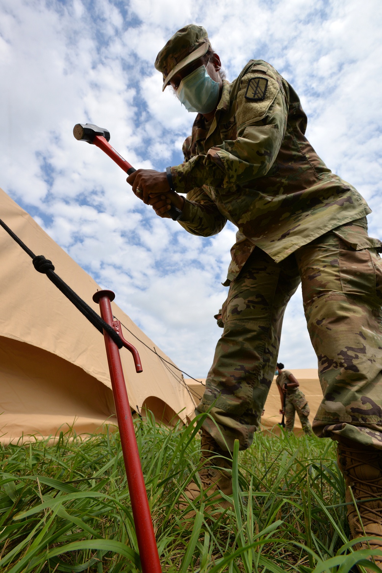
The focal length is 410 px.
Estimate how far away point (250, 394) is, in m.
1.094
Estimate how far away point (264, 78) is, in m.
1.113
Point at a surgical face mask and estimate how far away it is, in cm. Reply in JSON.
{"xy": [198, 91], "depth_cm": 132.7}
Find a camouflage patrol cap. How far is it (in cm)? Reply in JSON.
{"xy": [182, 51], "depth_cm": 134.5}
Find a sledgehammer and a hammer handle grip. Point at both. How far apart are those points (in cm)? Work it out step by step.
Sledgehammer: pixel (109, 151), depth ≈ 133.0 cm
Hammer handle grip: pixel (127, 167), depth ≈ 129.3 cm
Gap across the image ≈ 9.1 cm
Depth gap = 133.0 − 129.3 = 3.7 cm
Distance = √(gap across the image² + depth gap²) = √(9.1² + 3.7²) = 9.8 cm
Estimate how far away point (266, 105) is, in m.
1.080
